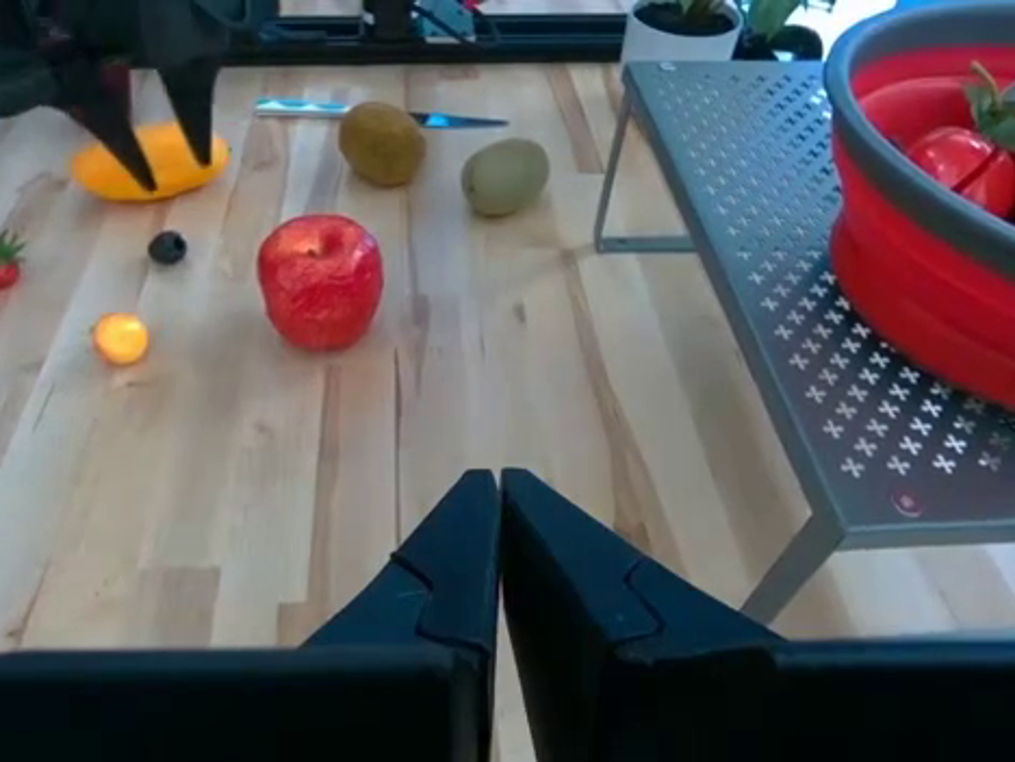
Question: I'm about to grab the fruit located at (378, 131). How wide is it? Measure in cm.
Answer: 7.0 cm, roughly.

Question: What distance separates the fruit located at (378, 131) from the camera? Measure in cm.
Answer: About 53.7 cm.

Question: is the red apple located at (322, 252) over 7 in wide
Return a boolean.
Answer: false

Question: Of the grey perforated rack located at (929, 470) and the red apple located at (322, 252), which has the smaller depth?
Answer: The grey perforated rack is closest.

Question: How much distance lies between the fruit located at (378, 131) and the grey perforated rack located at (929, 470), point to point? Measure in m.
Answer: They're about 0.433 m apart.

